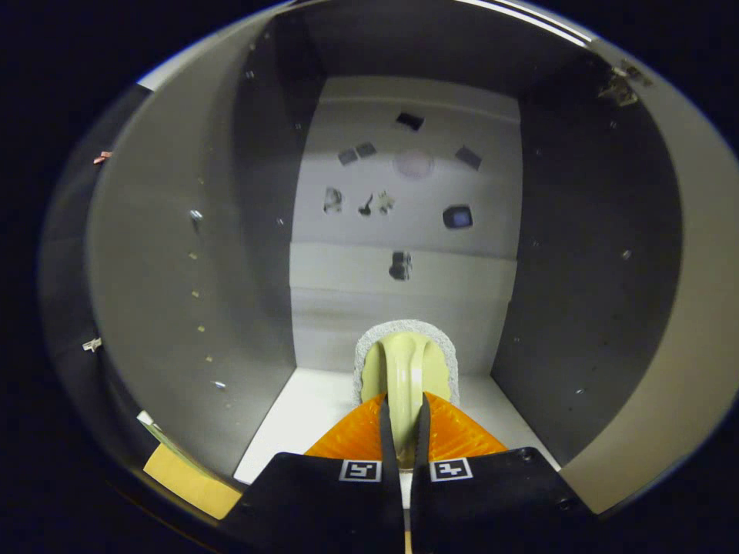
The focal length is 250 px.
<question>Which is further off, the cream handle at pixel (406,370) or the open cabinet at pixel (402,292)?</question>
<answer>The more distant is the open cabinet.</answer>
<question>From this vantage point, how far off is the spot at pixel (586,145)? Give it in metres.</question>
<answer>Close to 0.159 m.</answer>
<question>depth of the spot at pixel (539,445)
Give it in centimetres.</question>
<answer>Estimated at 18.5 cm.</answer>
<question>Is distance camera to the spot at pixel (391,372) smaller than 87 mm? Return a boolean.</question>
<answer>false</answer>
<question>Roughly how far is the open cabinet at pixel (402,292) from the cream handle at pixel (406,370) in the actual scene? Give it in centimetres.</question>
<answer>Somewhere around 23.7 cm.</answer>
